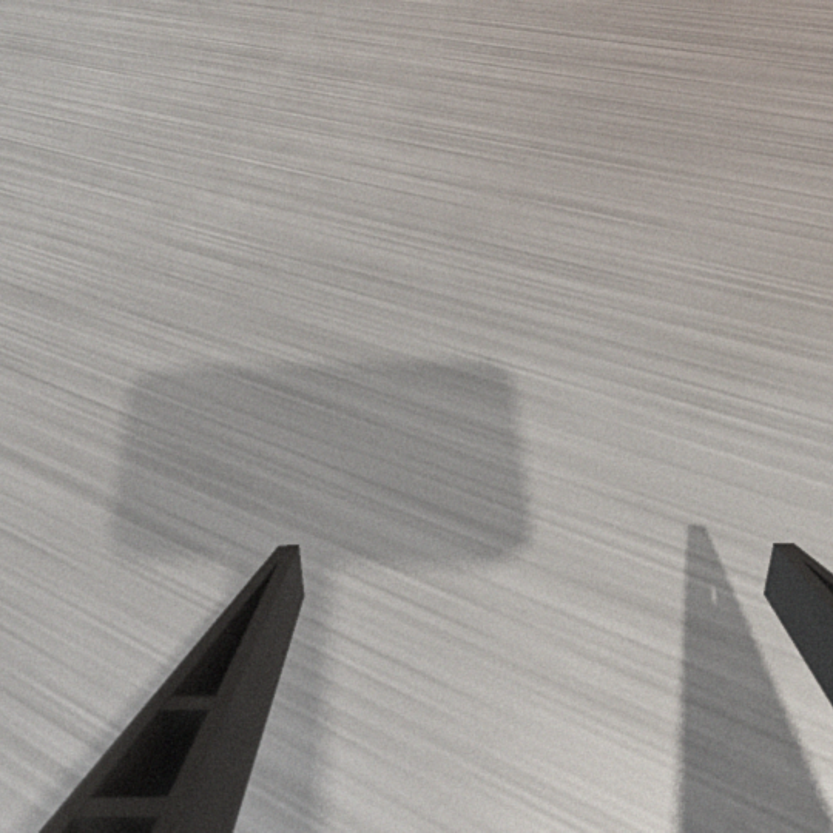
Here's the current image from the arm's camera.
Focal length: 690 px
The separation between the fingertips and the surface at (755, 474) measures 4.9 cm.
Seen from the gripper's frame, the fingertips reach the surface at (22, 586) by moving 9.1 cm left, 2.5 cm down and 3.2 cm forward.
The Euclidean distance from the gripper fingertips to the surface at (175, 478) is 7.9 cm.
